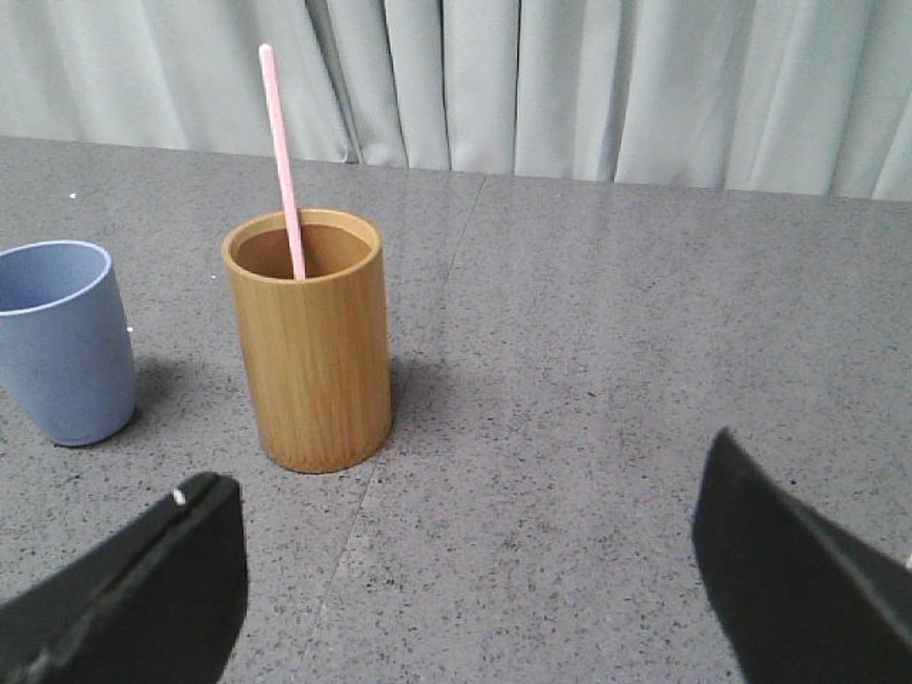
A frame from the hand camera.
the pale pink chopstick at 281,156 forward offset from fingertips along the tool axis (centimeters) = 28.1
measured fingertip distance to the yellow-brown bamboo holder at 311,342 (centimeters) = 24.7
the pale pink chopstick at 281,156 side-to-side offset from the gripper axis (centimeters; positive means right) = -9.5
